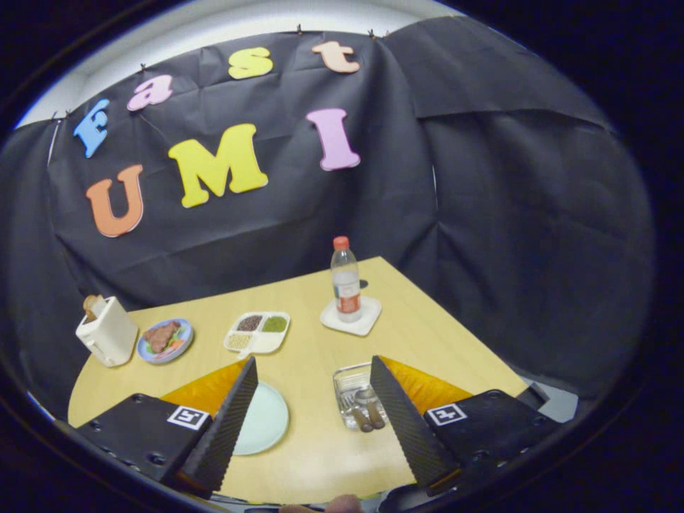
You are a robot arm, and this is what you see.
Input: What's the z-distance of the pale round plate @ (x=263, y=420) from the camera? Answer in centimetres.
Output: Around 27.3cm.
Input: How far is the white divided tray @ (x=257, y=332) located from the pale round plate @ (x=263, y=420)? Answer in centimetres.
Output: Around 27.3cm.
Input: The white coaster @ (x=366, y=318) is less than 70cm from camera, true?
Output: Yes.
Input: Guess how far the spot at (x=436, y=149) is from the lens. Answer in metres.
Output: Around 0.843m.
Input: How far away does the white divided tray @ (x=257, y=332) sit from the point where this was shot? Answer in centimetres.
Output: Around 51.1cm.
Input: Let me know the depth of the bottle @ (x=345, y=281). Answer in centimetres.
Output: Around 49.0cm.
